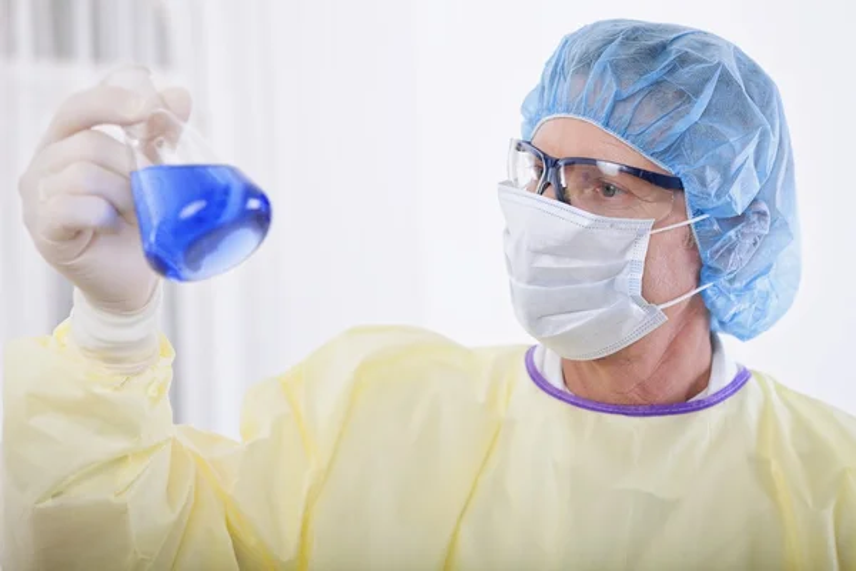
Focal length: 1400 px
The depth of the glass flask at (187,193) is 85.8 centimetres.
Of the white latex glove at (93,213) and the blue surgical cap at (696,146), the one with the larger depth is the blue surgical cap.
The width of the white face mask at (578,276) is 15.7 centimetres.
